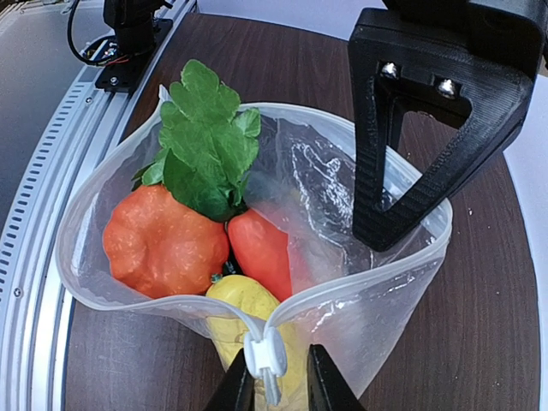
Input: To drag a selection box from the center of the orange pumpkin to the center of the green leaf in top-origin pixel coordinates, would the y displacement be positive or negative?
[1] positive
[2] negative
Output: [2] negative
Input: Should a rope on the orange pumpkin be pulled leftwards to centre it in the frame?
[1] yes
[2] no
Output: [2] no
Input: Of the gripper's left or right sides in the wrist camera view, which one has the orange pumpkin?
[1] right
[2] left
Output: [2] left
